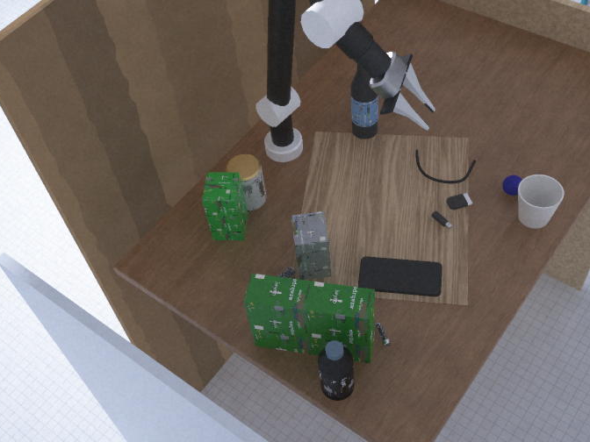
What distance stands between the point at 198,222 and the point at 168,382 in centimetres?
55.0

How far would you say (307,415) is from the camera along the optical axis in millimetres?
2295

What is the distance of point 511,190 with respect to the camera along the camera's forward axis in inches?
61.00

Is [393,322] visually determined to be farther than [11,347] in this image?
No

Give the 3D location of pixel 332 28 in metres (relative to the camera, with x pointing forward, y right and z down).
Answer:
(1.101, 0.055, -0.285)

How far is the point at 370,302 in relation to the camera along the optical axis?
1.259 metres

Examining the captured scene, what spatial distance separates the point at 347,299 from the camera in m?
1.266

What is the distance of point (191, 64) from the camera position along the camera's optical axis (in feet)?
5.196

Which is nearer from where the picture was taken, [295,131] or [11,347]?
[295,131]

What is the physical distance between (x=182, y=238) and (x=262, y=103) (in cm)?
33.3

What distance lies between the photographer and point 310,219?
1.424 metres

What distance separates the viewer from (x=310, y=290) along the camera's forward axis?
4.208 ft

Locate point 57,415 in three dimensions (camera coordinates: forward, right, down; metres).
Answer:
(2.359, -0.762, 0.624)

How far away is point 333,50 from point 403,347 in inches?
33.47

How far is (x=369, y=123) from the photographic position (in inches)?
65.47

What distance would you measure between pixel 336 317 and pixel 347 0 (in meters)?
0.512
